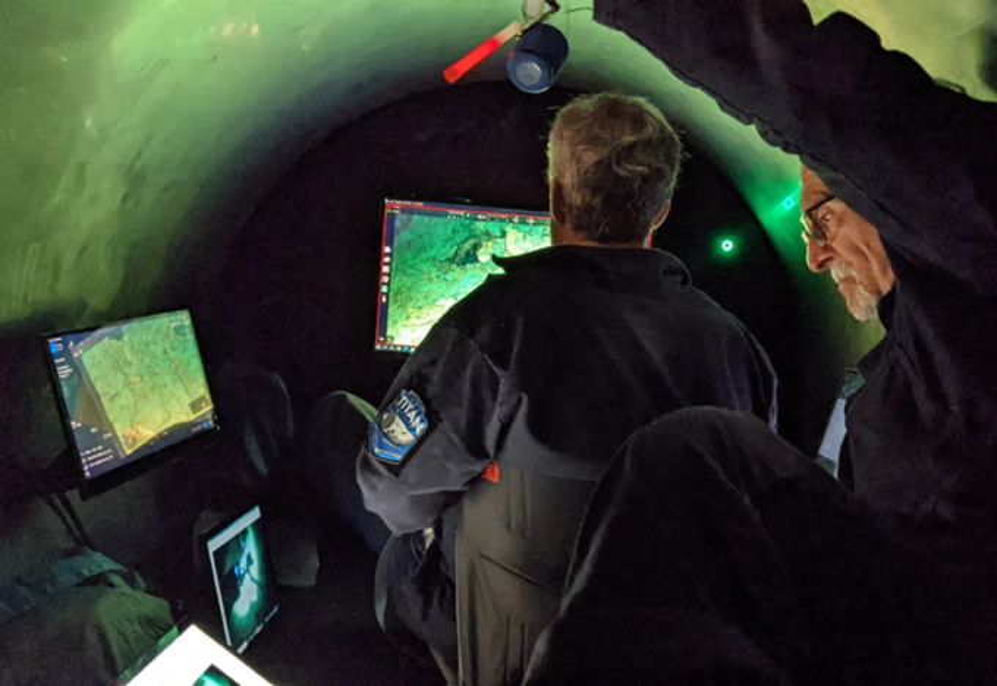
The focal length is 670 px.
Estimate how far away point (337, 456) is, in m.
1.667
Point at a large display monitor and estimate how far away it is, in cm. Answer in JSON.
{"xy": [131, 396], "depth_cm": 112.2}
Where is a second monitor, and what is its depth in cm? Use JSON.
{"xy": [442, 261], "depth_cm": 149.4}
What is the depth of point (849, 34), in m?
0.445
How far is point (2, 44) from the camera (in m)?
0.747
